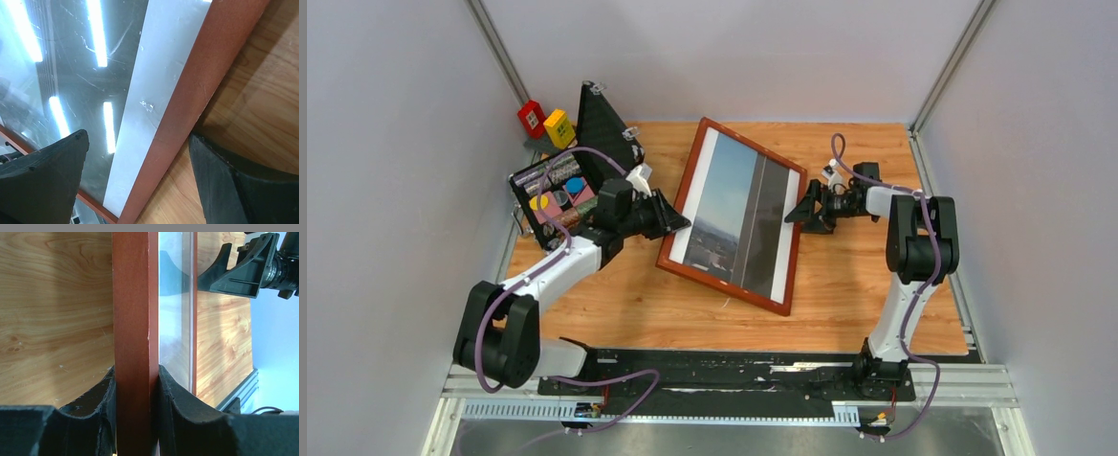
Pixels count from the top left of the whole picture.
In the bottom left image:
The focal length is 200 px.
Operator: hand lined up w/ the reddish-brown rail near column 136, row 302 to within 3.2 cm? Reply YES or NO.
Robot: NO
